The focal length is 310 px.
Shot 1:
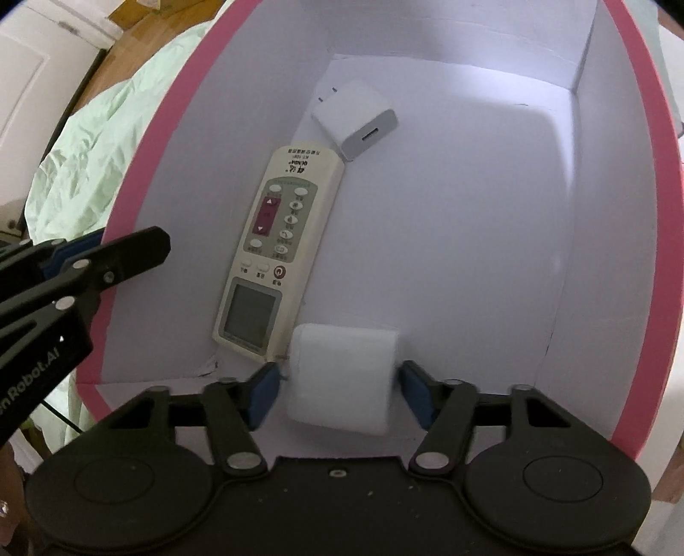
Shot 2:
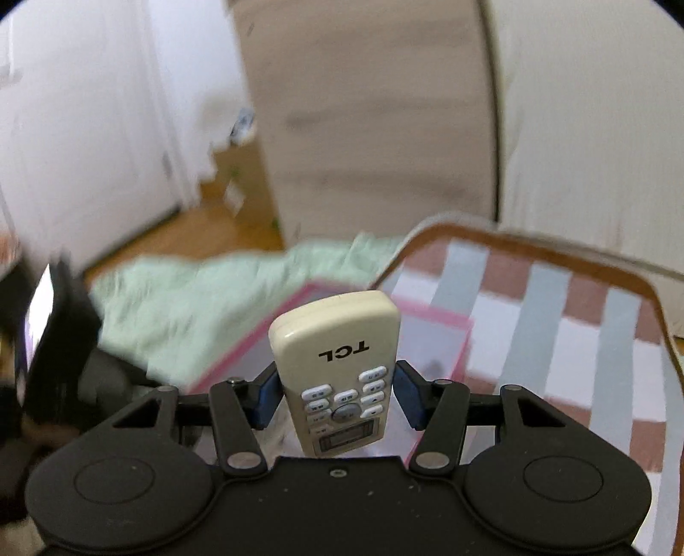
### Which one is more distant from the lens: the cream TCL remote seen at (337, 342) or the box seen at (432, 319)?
box

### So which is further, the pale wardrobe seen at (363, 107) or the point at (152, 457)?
pale wardrobe seen at (363, 107)

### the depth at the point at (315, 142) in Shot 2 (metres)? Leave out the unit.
0.508

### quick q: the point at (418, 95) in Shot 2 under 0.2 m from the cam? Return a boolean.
false

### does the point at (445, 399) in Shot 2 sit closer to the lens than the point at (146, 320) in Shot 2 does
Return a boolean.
true

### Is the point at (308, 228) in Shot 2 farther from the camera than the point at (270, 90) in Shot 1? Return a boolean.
true

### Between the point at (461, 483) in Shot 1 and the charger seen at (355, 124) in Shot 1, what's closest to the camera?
point at (461, 483) in Shot 1

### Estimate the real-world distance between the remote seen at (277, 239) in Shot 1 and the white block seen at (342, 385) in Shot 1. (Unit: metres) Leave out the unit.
0.099

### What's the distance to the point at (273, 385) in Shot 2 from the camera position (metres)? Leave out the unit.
0.110

